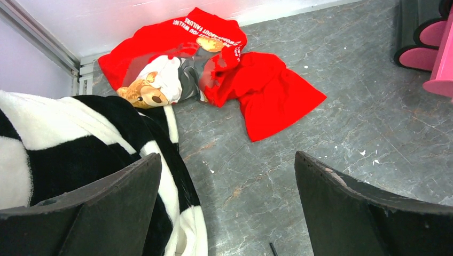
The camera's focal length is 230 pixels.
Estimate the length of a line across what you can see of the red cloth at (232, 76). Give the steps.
Physical size ≈ 42.3 cm
Edges: (128, 38), (315, 107)
Size in pixels = sqrt((315 - 128)^2 + (107 - 38)^2) = 199 px
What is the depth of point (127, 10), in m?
0.483
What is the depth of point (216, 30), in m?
0.469
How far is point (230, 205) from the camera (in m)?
0.389
